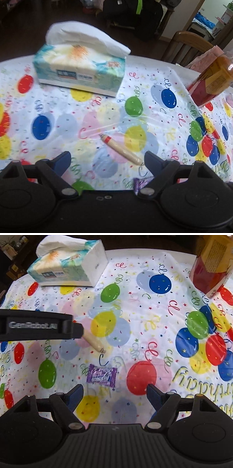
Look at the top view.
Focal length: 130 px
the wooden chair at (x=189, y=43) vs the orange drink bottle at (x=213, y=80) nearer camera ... The orange drink bottle.
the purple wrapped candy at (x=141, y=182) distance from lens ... 20.8 cm.
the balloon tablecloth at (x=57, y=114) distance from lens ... 22.3 cm.
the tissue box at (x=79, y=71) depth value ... 19.9 cm.
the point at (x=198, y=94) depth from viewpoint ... 27.8 cm.
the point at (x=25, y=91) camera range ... 22.5 cm.
